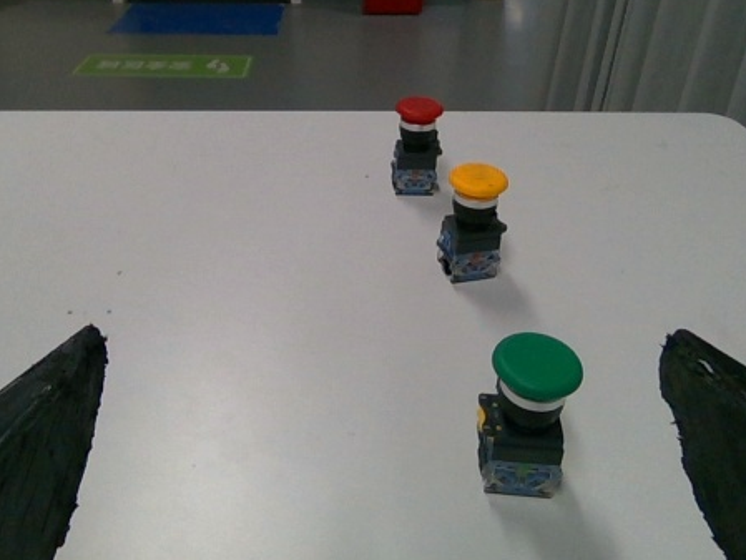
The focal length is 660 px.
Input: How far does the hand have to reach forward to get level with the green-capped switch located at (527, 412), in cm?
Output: 11.4
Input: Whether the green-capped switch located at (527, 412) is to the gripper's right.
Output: yes
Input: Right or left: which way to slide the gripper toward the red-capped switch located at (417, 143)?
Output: right
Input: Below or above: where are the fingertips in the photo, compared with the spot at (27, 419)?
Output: above
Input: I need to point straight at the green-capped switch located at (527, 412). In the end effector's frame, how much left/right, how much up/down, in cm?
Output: 7.8 right, 14.0 down
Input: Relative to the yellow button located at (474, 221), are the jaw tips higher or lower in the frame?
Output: lower
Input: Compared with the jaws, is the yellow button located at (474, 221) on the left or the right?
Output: right
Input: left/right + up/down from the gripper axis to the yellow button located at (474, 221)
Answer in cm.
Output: 9.0 right, 15.2 down
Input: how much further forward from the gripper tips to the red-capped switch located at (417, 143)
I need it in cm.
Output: 40.0
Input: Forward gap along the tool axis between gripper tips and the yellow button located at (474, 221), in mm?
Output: 280
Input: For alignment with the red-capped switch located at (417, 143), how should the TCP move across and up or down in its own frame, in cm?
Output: 7.0 right, 15.5 down
